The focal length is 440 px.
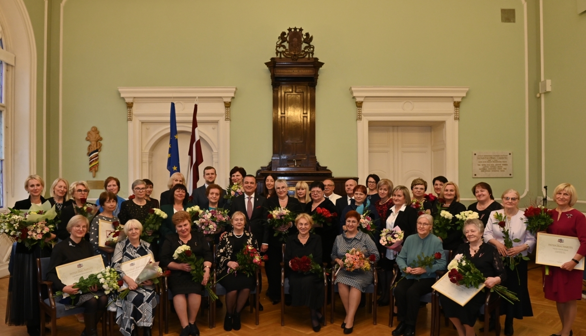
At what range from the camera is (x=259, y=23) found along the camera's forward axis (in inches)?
338

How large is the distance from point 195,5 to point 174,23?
21.4 inches

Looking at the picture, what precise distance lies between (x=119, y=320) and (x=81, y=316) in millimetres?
1005

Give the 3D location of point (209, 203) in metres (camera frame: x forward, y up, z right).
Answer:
(5.58, -0.45, -1.06)

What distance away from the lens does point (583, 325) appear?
15.7 feet

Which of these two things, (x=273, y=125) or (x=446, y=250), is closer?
(x=446, y=250)

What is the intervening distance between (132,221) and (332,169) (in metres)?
4.88

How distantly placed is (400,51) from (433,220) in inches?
186

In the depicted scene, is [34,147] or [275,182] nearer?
[275,182]

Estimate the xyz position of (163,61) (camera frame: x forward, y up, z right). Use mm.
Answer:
(8539, 2054, -2499)

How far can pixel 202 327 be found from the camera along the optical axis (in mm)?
4750

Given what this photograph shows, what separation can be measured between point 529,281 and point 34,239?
6.82 m

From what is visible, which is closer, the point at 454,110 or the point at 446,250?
the point at 446,250

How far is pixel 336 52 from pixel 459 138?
9.69 ft

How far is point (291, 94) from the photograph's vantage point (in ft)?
27.8

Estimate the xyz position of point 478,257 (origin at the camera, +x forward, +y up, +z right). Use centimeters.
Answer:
(417, -84, 175)

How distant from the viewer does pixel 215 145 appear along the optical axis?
28.4 ft

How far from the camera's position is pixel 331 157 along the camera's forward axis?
8.64 m

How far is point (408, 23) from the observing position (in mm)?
8695

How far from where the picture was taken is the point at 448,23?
342 inches

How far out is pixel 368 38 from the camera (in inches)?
341
